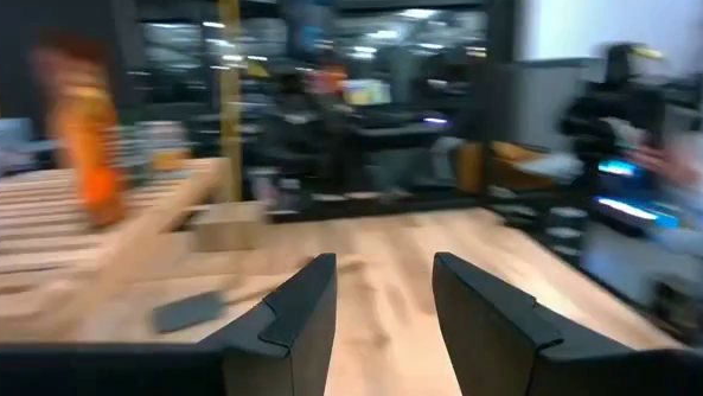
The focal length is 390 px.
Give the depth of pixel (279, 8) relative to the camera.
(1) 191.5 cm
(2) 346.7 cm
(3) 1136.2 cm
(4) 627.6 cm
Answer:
(1)
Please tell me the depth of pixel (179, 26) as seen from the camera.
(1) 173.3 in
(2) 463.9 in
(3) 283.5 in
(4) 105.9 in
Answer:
(4)
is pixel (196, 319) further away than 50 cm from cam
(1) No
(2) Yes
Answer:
(1)
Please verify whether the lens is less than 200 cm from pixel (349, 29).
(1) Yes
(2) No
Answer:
(2)
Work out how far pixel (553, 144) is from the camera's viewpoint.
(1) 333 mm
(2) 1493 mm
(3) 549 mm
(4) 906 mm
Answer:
(2)
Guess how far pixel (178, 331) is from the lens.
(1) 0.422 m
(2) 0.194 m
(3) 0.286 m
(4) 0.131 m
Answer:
(1)
